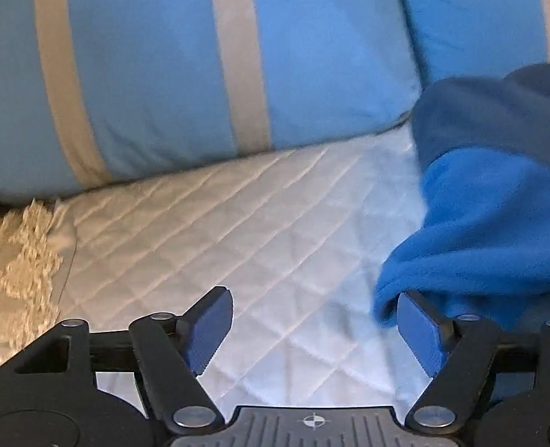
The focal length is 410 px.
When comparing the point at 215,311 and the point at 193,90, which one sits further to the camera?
the point at 193,90

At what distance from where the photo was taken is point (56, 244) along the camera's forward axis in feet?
1.317

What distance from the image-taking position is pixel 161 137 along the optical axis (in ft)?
1.501

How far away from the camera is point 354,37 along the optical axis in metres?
0.411

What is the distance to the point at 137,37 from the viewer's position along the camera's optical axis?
40.2 centimetres

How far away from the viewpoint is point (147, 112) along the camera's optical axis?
17.33 inches

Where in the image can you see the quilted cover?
[218,229]

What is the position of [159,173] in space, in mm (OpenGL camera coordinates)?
(-142, 60, -482)

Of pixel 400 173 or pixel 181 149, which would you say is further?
pixel 181 149

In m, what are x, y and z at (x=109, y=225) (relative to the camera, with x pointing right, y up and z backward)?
(-0.184, -0.004, -0.423)

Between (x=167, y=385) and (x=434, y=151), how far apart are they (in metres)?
0.290

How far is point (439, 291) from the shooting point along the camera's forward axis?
226mm

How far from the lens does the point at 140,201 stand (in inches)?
17.60

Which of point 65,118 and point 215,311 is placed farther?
point 65,118

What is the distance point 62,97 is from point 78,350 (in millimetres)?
431

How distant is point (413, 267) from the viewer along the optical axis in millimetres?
238

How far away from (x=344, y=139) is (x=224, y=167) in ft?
0.473

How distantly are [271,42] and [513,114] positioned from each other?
26.5cm
